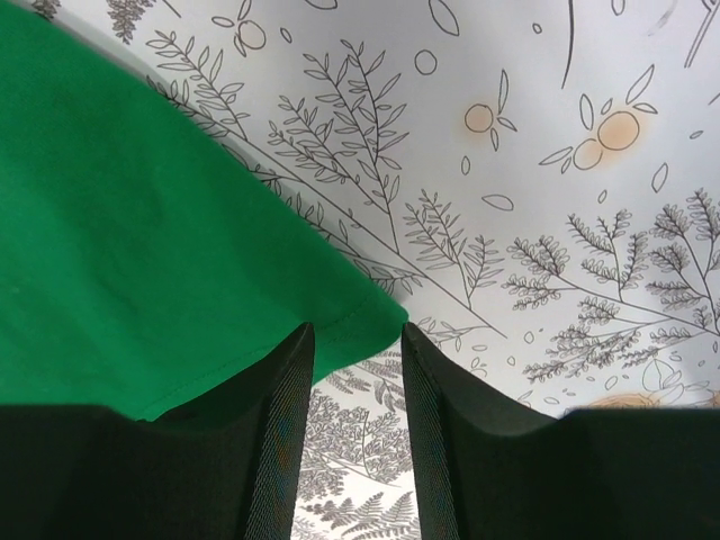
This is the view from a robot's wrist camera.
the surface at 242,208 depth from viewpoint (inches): 5
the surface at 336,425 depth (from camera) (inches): 9
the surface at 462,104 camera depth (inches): 5
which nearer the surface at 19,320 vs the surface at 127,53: surface at 127,53
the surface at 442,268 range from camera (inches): 6
